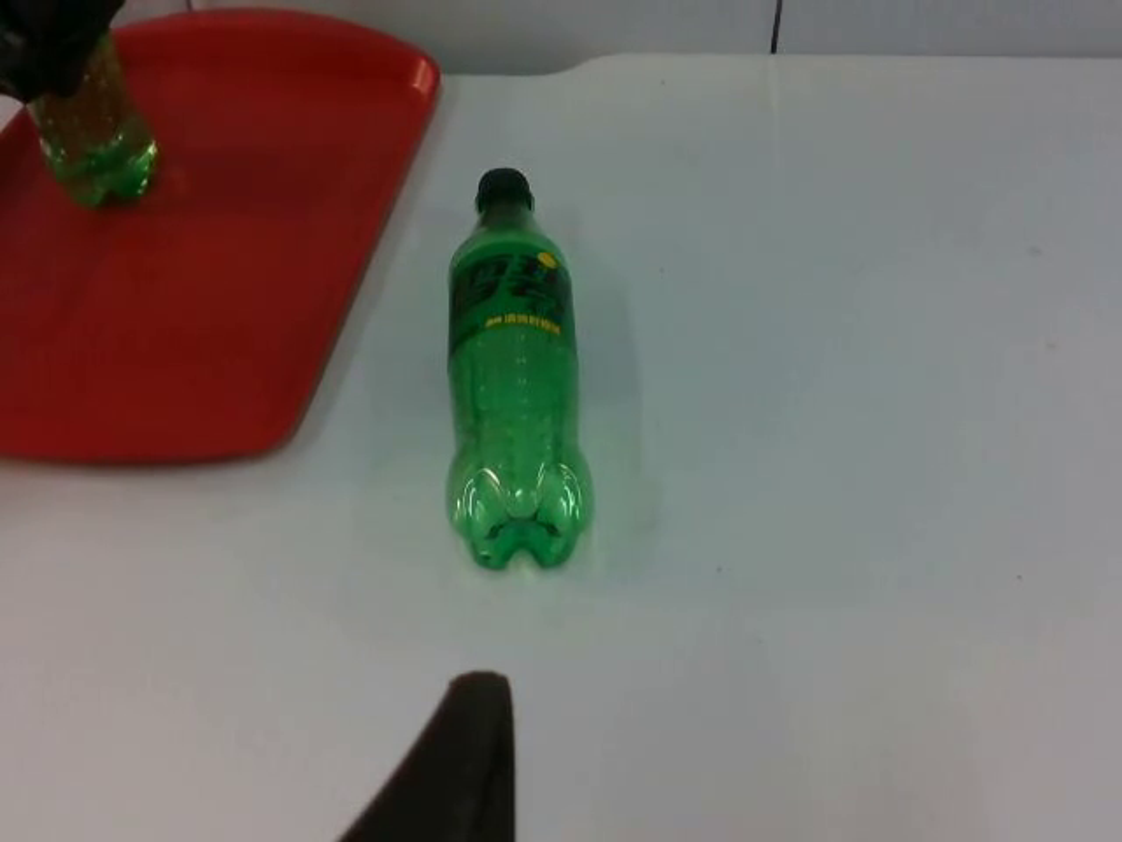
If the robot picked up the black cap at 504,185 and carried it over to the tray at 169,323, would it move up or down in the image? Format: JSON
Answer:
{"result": "down"}
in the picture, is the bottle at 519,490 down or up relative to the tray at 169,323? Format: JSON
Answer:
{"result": "down"}
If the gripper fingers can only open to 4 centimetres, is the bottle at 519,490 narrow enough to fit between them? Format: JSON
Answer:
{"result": false}
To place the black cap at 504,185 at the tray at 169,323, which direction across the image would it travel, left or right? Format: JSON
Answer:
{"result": "left"}
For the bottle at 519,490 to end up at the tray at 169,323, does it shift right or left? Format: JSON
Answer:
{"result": "left"}
